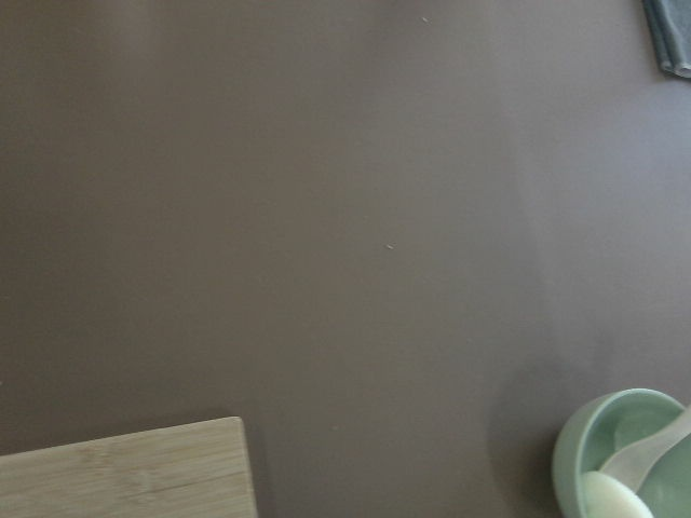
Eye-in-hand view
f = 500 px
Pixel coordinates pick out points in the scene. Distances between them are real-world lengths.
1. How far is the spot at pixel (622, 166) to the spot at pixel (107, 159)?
45.9 centimetres.
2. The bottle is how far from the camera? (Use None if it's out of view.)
None
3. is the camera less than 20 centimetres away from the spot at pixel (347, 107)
No.
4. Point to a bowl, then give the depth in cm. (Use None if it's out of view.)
(571, 458), 34.9 centimetres
